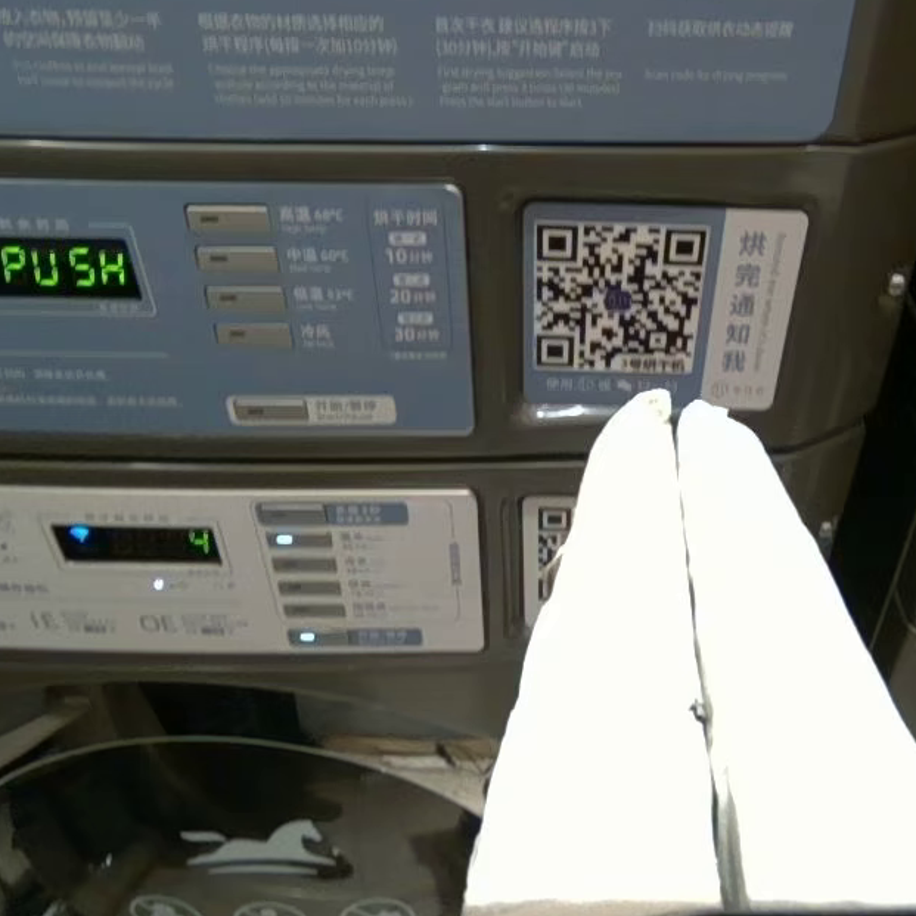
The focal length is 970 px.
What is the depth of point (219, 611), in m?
0.446
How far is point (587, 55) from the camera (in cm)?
29.5
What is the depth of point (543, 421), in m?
0.388
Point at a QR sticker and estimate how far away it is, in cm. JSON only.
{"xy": [614, 269], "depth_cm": 34.5}
